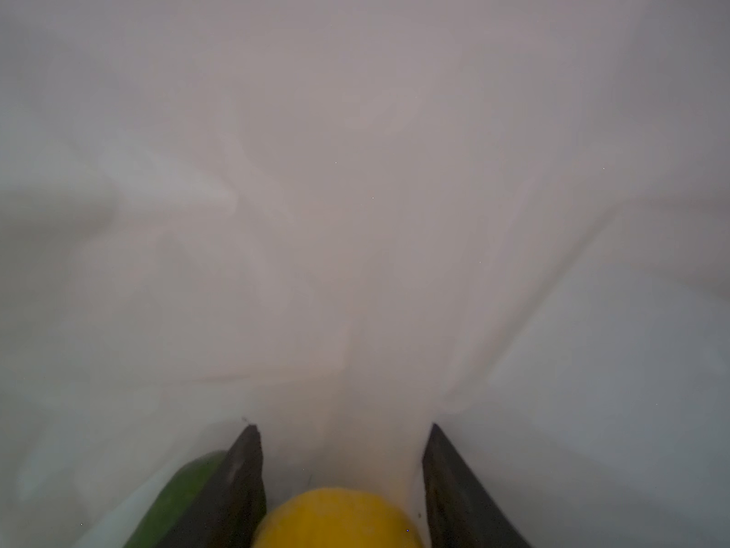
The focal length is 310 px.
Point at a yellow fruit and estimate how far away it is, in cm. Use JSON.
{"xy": [345, 518], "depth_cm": 7.5}
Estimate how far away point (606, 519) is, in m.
0.09
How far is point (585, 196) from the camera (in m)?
0.14
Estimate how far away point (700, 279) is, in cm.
11.2
